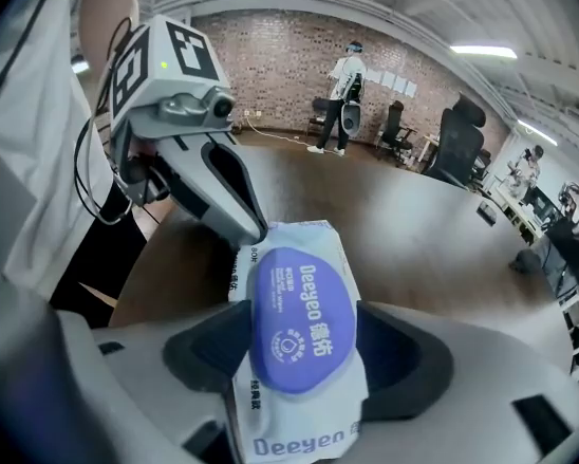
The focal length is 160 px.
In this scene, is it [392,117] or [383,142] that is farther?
[383,142]

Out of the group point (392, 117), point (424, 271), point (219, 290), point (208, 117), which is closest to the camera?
point (208, 117)

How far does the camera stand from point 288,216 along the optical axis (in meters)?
0.230

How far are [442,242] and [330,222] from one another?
8.71 inches

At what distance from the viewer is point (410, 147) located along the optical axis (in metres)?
2.312

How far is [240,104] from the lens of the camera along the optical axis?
2.597m

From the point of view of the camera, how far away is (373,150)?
295.2 centimetres

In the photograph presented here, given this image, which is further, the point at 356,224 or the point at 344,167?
the point at 344,167

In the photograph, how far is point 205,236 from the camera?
0.192 metres

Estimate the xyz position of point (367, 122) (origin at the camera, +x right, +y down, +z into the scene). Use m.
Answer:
(1.638, -2.341, 2.733)

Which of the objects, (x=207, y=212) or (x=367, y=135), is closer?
(x=207, y=212)

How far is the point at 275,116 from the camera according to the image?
2.815 m

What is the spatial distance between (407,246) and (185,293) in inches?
11.66

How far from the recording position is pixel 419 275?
0.581 ft

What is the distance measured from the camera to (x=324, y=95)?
2441 millimetres

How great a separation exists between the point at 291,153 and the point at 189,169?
33.9 centimetres

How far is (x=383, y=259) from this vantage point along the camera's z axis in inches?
7.53

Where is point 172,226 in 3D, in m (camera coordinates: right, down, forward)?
(-0.164, -0.006, 0.197)

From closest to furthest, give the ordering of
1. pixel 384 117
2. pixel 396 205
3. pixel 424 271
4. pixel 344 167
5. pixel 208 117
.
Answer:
pixel 208 117, pixel 424 271, pixel 396 205, pixel 344 167, pixel 384 117

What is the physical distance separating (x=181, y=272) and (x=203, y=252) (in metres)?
0.034

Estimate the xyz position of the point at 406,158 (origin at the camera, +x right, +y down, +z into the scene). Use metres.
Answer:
(2.500, -1.581, 2.720)

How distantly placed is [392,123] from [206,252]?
363.6cm

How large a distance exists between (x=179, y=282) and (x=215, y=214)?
102 millimetres
